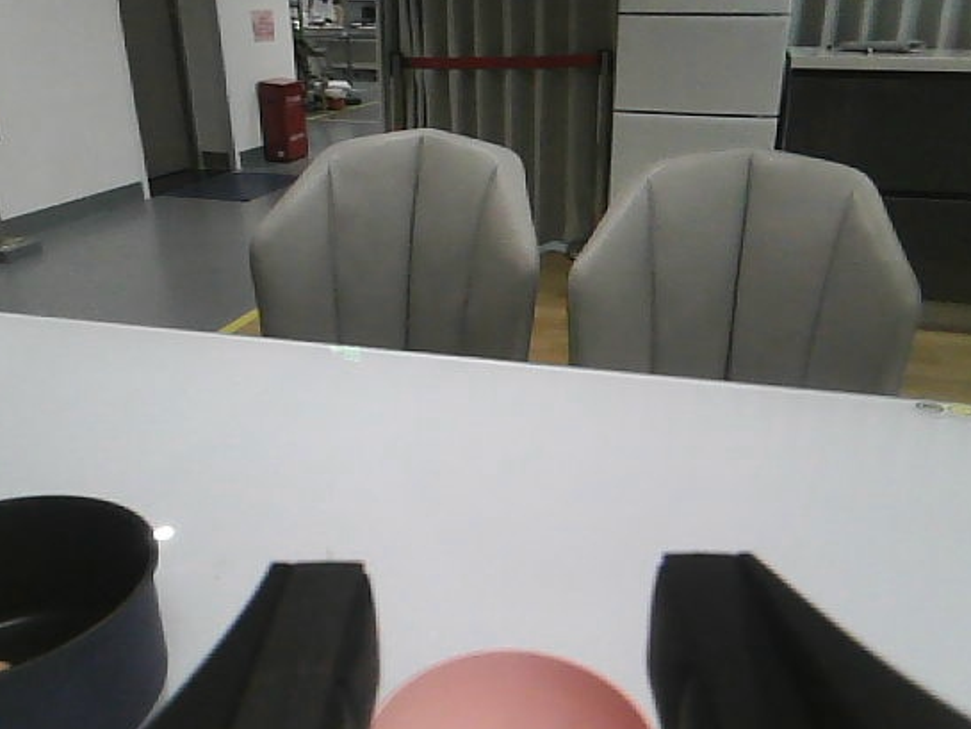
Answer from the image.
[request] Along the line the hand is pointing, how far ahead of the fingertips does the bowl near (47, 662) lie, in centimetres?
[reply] 23.4 centimetres
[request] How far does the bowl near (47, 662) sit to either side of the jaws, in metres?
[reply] Left 0.208 metres
